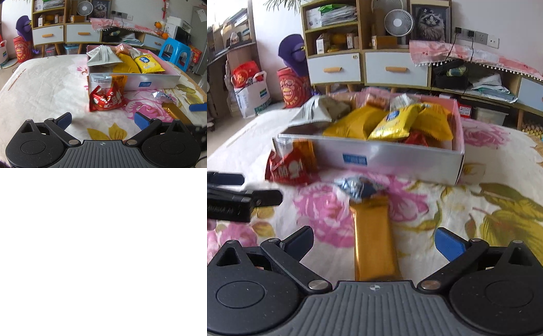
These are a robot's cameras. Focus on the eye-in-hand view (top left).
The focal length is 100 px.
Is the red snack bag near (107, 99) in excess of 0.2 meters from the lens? Nope.
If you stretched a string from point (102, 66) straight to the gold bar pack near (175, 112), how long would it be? 0.188 meters.
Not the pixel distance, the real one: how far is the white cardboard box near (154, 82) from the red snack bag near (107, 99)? 0.129 meters.
